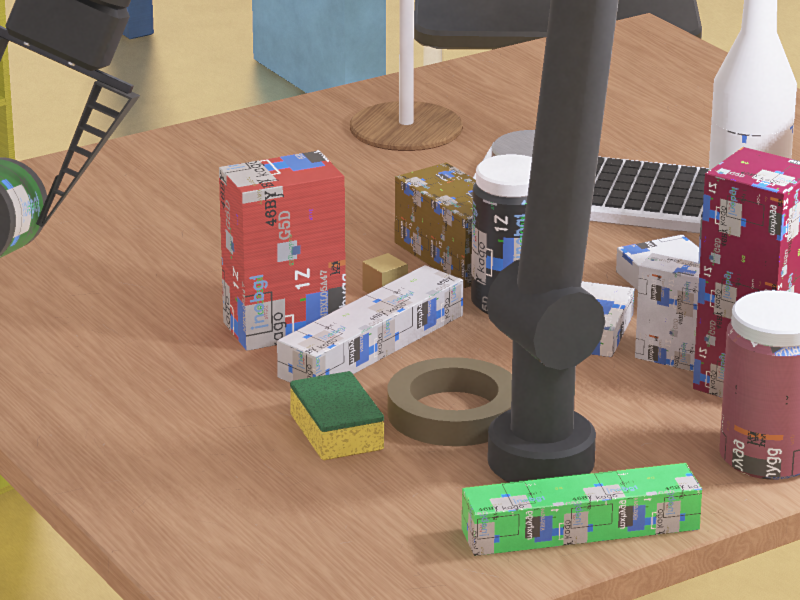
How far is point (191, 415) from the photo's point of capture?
2.359 m

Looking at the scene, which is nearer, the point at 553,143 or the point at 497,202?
the point at 553,143

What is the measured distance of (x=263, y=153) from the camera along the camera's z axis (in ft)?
9.368

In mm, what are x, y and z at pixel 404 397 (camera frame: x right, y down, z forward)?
(4, 83, 2338)

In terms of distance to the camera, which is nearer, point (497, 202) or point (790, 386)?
point (790, 386)

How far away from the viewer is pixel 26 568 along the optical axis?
144.63 inches

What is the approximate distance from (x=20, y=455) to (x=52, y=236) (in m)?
0.425

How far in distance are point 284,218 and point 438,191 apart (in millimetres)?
228

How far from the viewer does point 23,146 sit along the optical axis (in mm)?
4924

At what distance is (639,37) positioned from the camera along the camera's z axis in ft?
10.337

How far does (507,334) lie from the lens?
2.228m

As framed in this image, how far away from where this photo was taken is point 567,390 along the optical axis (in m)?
2.233

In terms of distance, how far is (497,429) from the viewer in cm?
226.7

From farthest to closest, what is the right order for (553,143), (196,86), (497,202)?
(196,86) → (497,202) → (553,143)

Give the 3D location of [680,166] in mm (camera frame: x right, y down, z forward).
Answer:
(284, -135, 2794)

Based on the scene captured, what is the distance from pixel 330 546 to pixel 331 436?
0.449 ft

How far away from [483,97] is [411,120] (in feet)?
0.399

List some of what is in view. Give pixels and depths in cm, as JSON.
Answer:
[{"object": "box", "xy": [743, 248], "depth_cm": 231.6}]
